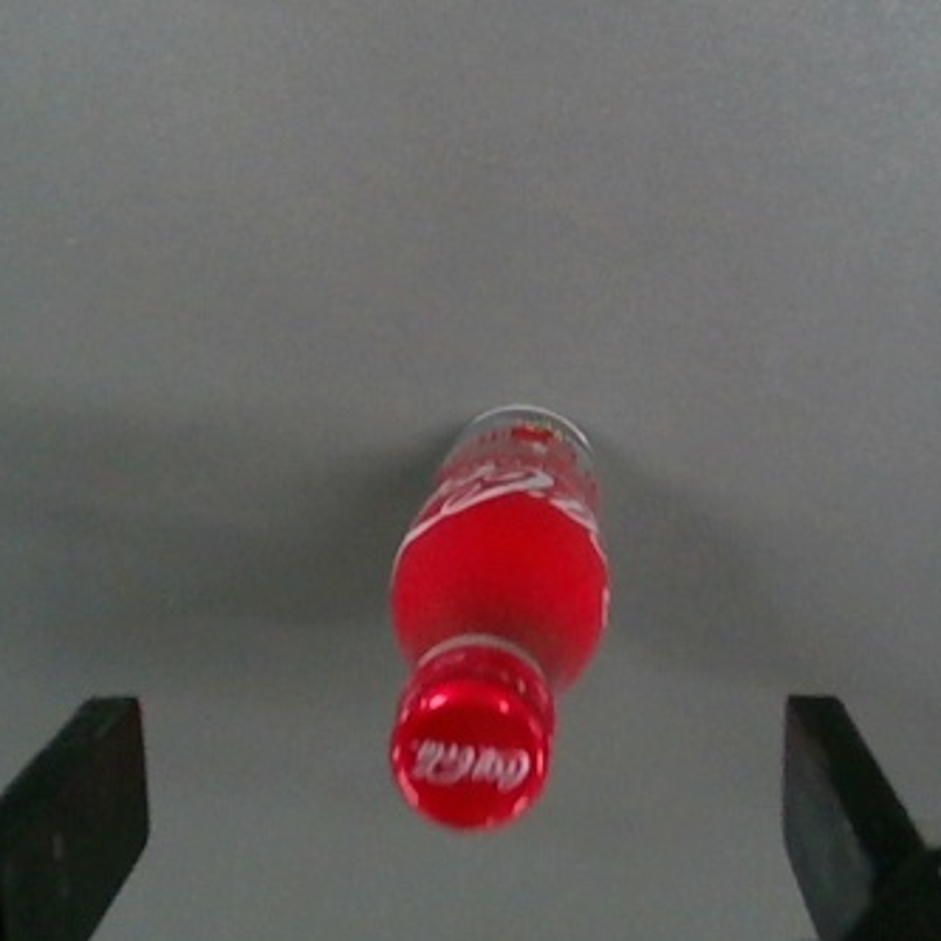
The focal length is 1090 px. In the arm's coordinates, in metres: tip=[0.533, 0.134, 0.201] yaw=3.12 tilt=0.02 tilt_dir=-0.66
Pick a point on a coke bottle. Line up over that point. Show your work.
Coke bottle: pixel (498, 583)
Going straight down, the gripper lands at: (486, 536)
Error right in the picture: about 0.003 m
Error up in the picture: about -0.007 m
Picture right, in the arm's axes = (cos(yaw), sin(yaw)) = (cos(3.12), sin(3.12)) = (-1.000, 0.022)
Picture up, in the arm's axes = (-sin(yaw), cos(yaw)) = (-0.022, -1.000)
Move = error right * picture right + error up * picture up = 0.003 * (-1.000, 0.022) + (-0.007) * (-0.022, -1.000) = (-0.003, 0.007) m
New position = tip + move = (0.533, 0.134) + (-0.003, 0.007) = (0.530, 0.141) m
Distance to move = sqrt((-0.003)^2 + 0.007^2) = 0.008 m
Lined up before the move (within 0.02 m)? 0.008 < 0.02, so yes
